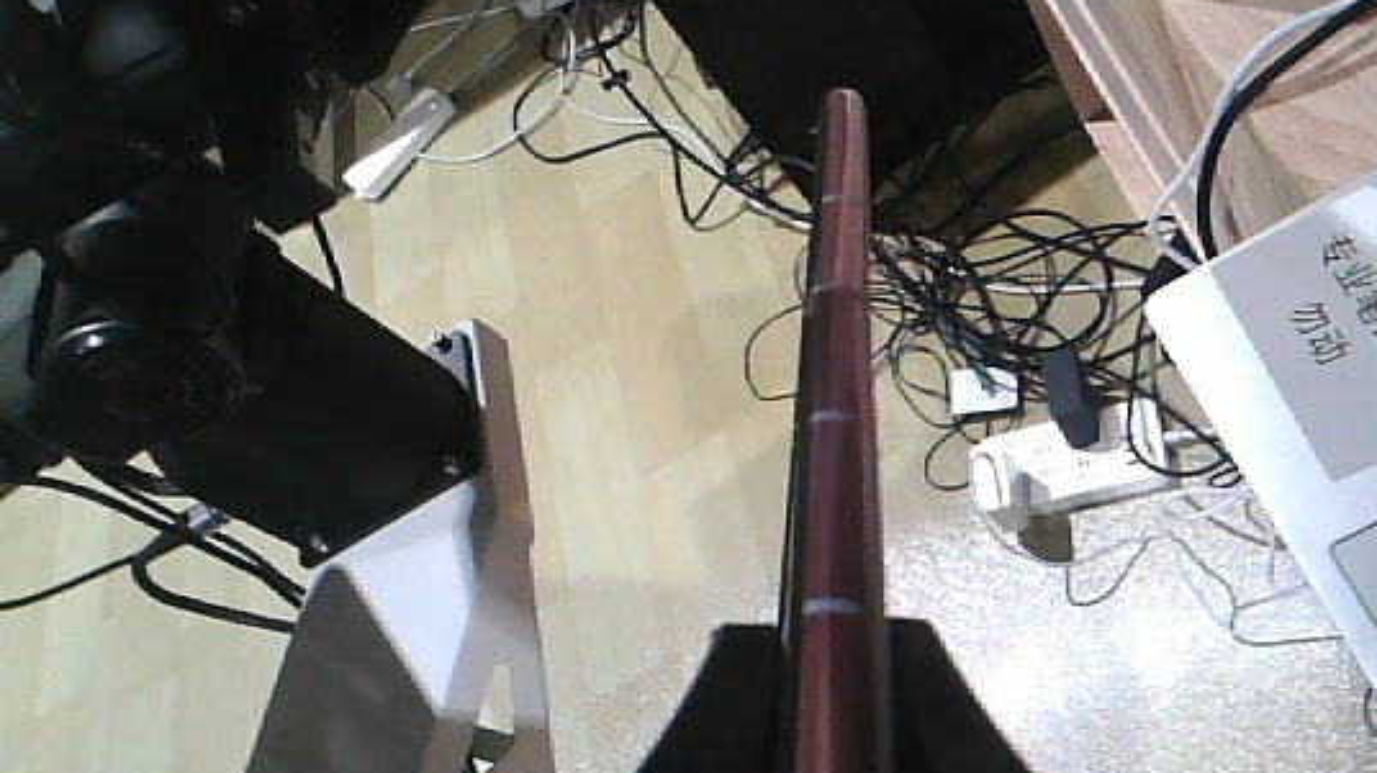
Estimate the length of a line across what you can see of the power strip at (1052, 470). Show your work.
Real size ~ 19.5 cm
Edge pixels: (972, 492), (1163, 440)
Apparent size = sqrt((1163 - 972)**2 + (492 - 440)**2) = 198 px
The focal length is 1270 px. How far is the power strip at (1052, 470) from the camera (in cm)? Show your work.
Distance from the camera = focal length * real size / apparent size = 1270 * 19.5 / 198 = 125.1 cm
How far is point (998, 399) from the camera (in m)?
1.344
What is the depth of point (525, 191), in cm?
185.8
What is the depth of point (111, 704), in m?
1.675
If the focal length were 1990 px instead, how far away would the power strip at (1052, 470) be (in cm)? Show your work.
Distance from the camera = focal length * real size / apparent size = 1990 * 19.5 / 198 = 196.0 cm
